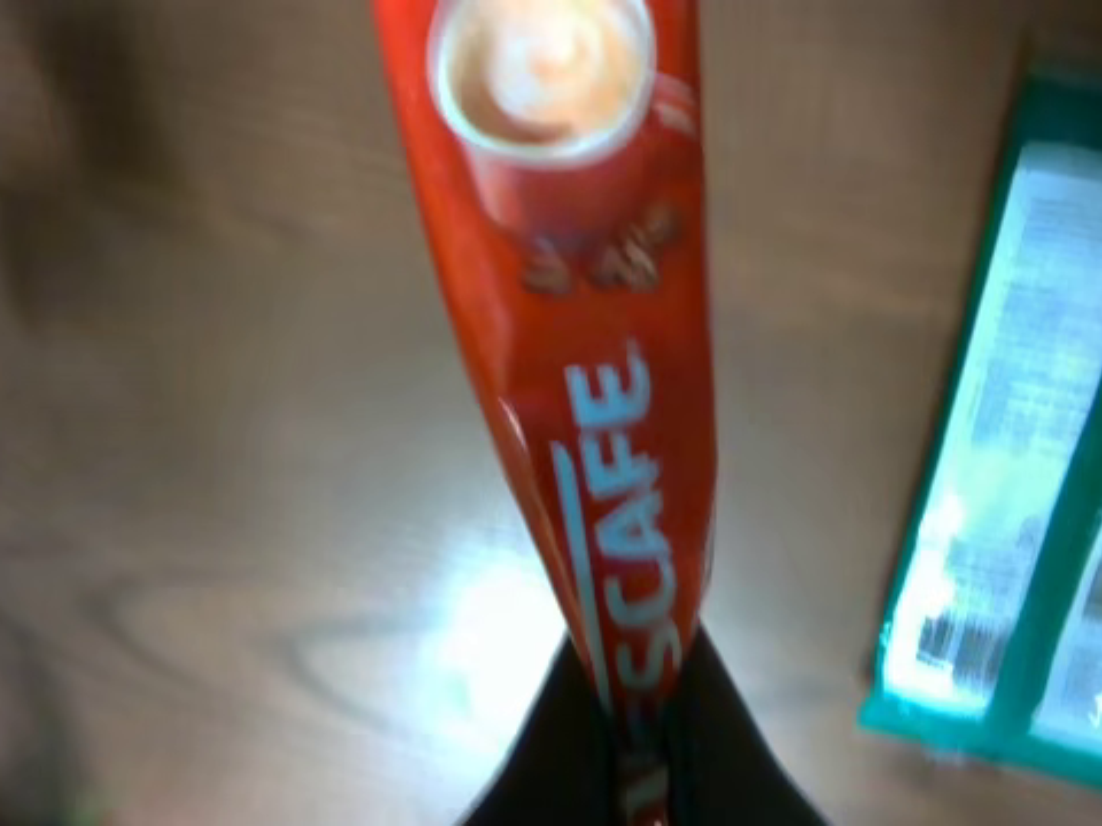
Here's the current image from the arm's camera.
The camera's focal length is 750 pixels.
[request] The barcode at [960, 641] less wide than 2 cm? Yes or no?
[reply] No.
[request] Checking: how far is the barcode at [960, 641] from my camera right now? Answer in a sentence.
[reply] Measured from the camera, the barcode at [960, 641] is 330 mm away.
